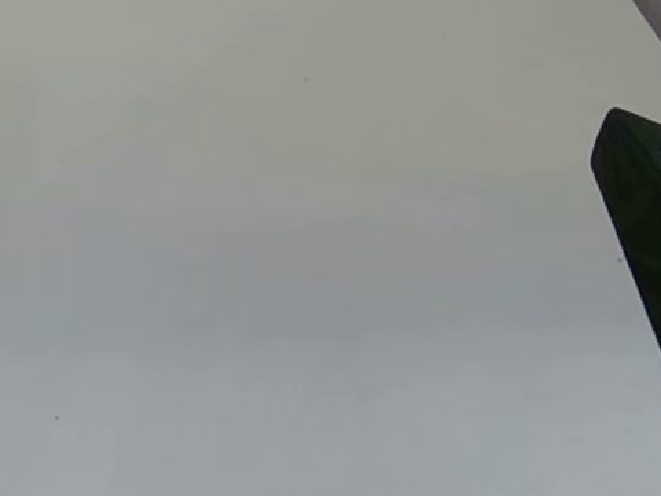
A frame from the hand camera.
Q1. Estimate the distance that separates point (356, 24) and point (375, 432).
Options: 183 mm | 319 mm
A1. 319 mm

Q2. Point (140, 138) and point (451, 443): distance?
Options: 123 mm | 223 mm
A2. 223 mm

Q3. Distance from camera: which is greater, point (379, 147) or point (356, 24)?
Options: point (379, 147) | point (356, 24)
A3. point (356, 24)

